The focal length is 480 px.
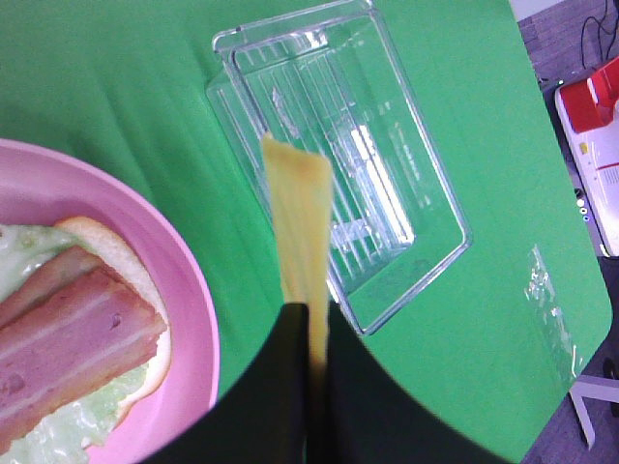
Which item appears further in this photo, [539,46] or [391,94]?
[539,46]

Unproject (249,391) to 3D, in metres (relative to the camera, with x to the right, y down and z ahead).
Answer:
(-0.010, 0.029, 0.078)

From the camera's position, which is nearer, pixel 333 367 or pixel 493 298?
pixel 333 367

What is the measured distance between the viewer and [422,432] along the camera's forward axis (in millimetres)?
66

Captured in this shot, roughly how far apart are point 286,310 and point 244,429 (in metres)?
0.044

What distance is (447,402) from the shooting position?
39.8 centimetres

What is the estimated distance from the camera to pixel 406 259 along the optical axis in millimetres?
373

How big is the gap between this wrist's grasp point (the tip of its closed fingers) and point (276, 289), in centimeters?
19.6

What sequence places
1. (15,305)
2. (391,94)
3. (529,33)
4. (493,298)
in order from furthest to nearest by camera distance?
(529,33), (493,298), (391,94), (15,305)

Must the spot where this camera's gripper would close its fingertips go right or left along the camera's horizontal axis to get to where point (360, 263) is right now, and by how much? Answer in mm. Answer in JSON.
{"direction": "right", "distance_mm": 40}

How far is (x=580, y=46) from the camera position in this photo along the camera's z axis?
2164mm

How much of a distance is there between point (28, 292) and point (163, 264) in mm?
64

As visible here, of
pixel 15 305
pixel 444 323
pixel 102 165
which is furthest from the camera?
pixel 444 323

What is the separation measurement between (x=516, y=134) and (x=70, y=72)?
43.1cm

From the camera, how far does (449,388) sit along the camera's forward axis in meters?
0.401

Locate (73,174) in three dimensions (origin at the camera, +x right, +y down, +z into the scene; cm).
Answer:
(-11.1, -1.7, 22.7)

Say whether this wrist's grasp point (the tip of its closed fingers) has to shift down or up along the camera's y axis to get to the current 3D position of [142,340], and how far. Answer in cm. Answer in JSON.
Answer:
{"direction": "down", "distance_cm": 3.0}

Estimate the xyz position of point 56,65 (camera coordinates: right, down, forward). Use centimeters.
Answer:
(-13.3, -7.7, 25.6)

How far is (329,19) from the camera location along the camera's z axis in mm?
321

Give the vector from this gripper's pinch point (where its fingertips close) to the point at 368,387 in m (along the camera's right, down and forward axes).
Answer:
(0.010, -0.002, -0.041)

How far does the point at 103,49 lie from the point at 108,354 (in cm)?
16.6

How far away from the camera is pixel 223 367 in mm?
287

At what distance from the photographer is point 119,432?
0.241 meters

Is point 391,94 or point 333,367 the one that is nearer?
point 333,367

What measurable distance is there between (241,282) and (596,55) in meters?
2.510

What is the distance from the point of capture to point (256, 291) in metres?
0.306

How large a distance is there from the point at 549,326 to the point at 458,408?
165 mm
